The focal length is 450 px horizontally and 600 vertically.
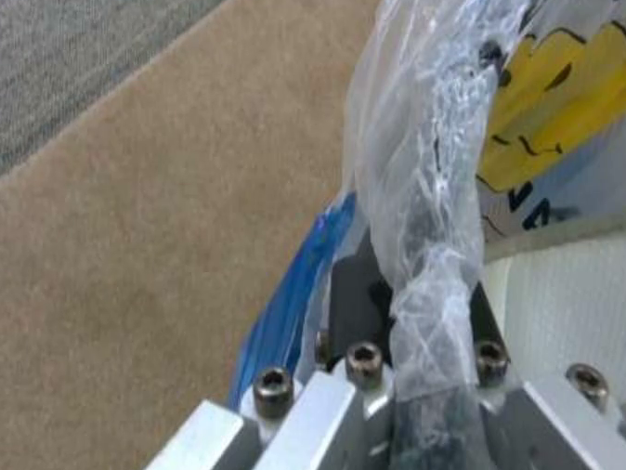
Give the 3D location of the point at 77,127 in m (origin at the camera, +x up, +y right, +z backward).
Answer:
(0.087, -0.252, -0.513)

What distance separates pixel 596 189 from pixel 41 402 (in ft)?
1.42

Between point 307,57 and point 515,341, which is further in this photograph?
point 307,57

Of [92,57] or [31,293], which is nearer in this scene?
[31,293]

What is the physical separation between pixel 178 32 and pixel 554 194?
530 mm

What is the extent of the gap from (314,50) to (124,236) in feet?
1.06

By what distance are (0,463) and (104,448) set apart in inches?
2.94

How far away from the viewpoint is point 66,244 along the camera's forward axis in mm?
461

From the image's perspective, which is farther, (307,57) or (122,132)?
(307,57)

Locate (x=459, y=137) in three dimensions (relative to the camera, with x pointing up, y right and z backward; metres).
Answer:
(0.017, 0.034, -0.102)

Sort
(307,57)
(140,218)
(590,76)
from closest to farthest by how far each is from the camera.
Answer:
(590,76)
(140,218)
(307,57)

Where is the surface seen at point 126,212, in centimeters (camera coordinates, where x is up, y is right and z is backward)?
(1.7, -19.1, -48.7)

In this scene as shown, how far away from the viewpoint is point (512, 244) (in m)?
0.21

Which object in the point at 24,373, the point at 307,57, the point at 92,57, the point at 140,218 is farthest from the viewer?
the point at 307,57

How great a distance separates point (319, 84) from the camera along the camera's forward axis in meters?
0.62

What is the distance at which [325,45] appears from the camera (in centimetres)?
65.3

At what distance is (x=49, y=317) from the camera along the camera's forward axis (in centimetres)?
43.1

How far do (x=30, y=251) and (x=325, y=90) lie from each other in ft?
1.21

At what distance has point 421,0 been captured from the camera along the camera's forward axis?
0.12 metres

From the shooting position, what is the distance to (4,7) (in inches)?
21.95

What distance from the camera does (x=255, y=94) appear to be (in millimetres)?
590

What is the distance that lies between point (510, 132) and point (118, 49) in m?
0.53

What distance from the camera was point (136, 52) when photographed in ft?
1.89
